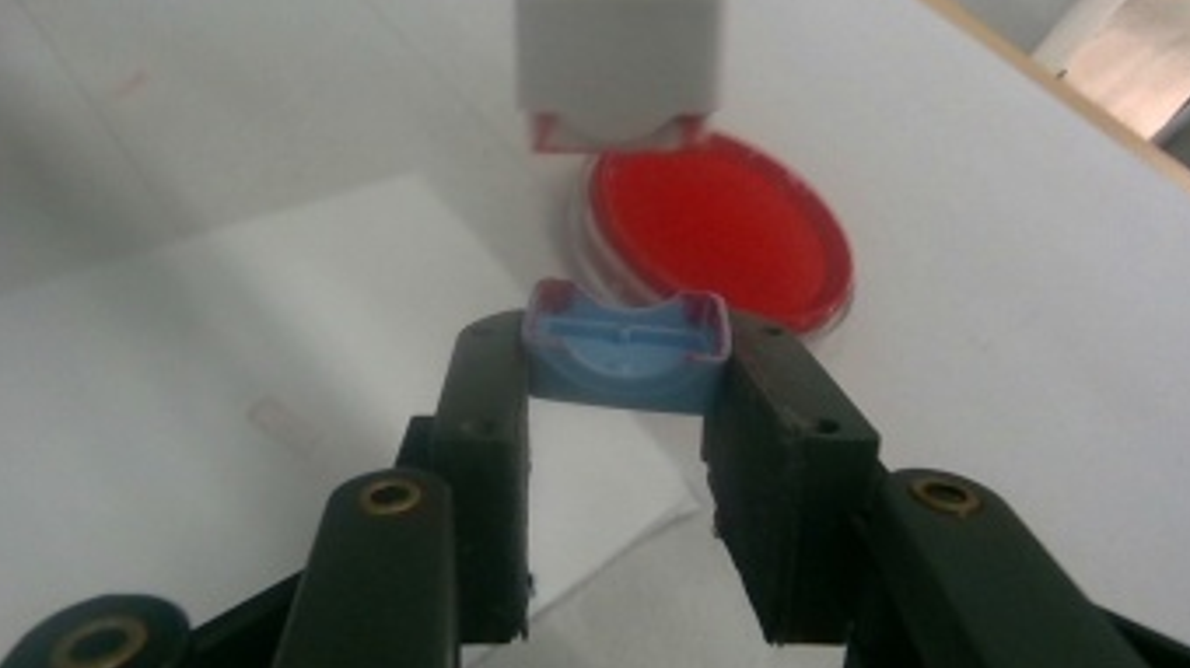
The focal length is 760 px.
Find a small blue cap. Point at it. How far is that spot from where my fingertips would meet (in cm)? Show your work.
Where the fingertips would meet: at (612, 375), depth: about 11.2 cm
Small blue cap: at (624, 347), depth: about 8.4 cm
Ahead = object depth - fingertip depth = 8.4 - 11.2 = -2.8 cm
Right of the fingertips: about -0.1 cm
Down from the fingertips: about -0.5 cm
Distance = sqrt(ahead^2 + right^2 + down^2) = sqrt((-2.8)^2 + (-0.1)^2 + (-0.5)^2) = 2.8 cm
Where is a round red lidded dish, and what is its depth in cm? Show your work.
Pixel: (719, 236)
Edges: (591, 186), (853, 260)
Size in pixels = sqrt((853 - 591)^2 + (260 - 186)^2) = 272 px
True size: about 7.4 cm
Depth = focal length * true size / size in pixels = 760 * 7.4 / 272 = 20.7 cm
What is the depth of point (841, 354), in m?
0.20
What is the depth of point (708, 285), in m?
0.19
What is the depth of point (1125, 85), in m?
2.23
